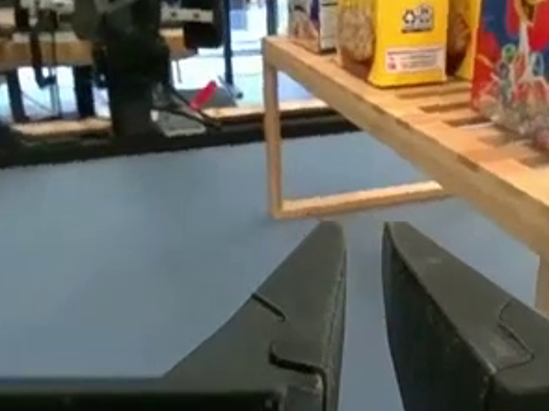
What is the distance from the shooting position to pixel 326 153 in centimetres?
75.2

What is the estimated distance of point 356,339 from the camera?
0.377 m

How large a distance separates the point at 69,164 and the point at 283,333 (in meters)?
0.721

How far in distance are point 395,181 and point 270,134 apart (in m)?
0.187

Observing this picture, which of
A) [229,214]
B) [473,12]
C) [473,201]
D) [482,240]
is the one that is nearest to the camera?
[473,201]

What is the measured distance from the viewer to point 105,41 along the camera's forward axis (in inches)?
26.10

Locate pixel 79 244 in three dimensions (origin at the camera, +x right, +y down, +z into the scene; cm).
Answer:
(-17.1, 3.3, 54.9)

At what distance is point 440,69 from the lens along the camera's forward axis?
316 millimetres

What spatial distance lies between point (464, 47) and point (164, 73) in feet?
1.539

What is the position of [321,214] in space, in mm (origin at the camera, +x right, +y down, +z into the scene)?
(46, 8, 593)

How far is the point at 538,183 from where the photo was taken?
0.188m

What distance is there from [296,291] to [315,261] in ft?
0.035

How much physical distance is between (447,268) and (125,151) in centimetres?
70.8

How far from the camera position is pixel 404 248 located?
9.2 centimetres

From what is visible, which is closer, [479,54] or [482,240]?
[479,54]

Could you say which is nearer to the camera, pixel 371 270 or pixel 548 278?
pixel 548 278

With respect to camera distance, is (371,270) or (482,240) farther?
(482,240)

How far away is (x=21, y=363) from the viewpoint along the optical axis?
0.399 meters

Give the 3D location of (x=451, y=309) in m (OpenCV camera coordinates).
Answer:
(0.021, 0.012, 0.072)

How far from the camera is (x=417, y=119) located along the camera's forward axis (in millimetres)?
256

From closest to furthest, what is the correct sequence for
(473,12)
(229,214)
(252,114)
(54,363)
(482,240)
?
1. (473,12)
2. (54,363)
3. (482,240)
4. (229,214)
5. (252,114)

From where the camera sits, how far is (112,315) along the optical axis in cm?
44.5

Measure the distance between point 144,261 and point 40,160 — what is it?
0.983ft
